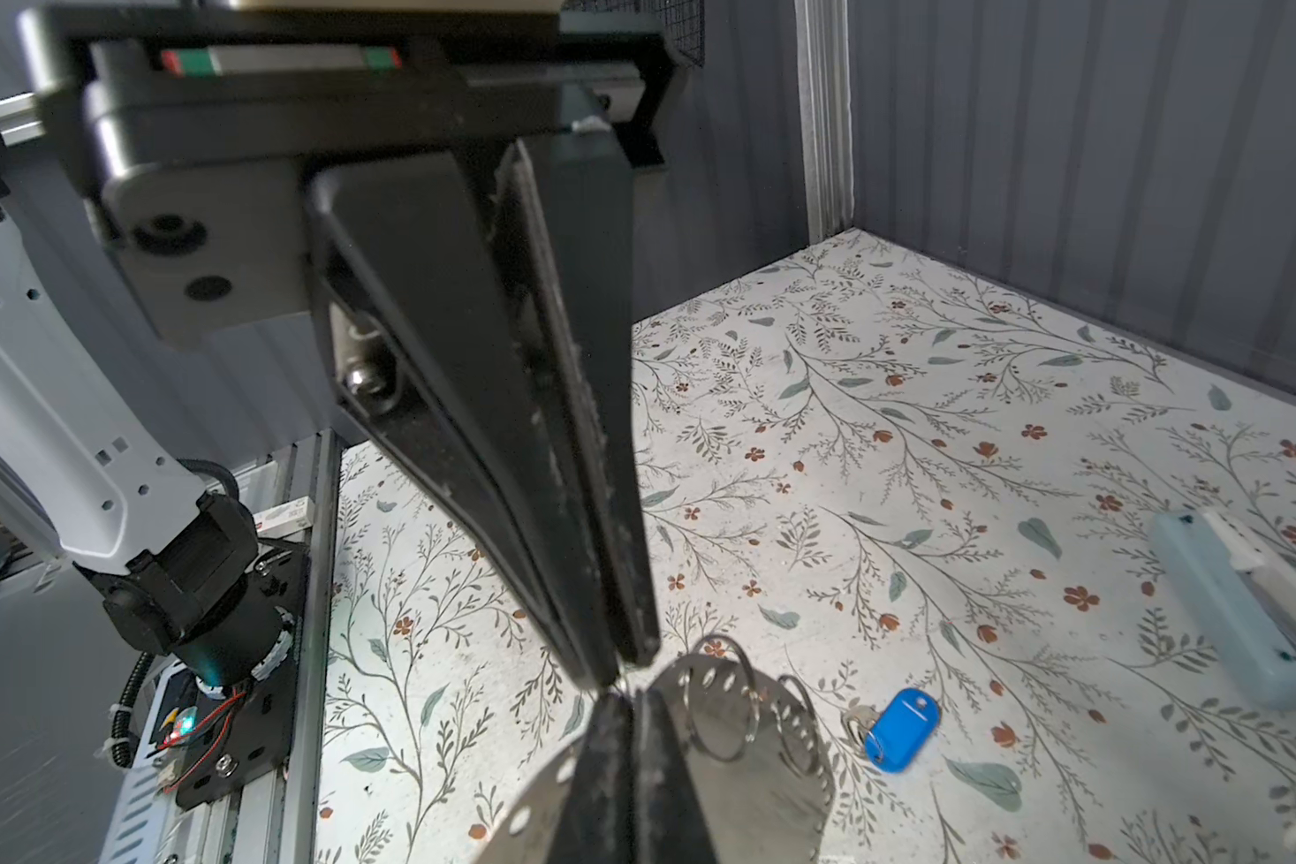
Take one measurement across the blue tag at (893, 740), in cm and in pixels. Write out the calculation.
Physical size ~ 4.7 cm
Endpoints: (876, 766), (926, 694)
Size in the image = sqrt((926 - 876)**2 + (766 - 694)**2) = 88 px
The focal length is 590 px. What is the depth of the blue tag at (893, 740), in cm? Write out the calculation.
Distance from the camera = focal length * physical size / size in the image = 590 * 4.7 / 88 = 31.5 cm
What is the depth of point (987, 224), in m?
0.651
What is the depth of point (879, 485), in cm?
45.7
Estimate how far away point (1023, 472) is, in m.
0.435
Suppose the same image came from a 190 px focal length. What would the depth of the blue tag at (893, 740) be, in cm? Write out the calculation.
Distance from the camera = focal length * physical size / size in the image = 190 * 4.7 / 88 = 10.1 cm
